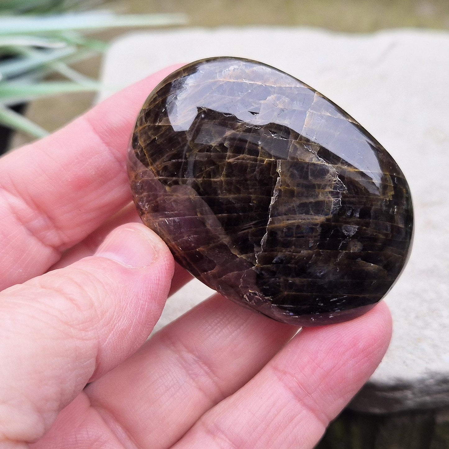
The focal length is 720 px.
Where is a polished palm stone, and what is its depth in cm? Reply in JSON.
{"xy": [270, 192], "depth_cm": 13.9}
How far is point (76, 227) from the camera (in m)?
0.168
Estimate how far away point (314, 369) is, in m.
0.146
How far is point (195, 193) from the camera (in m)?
0.142
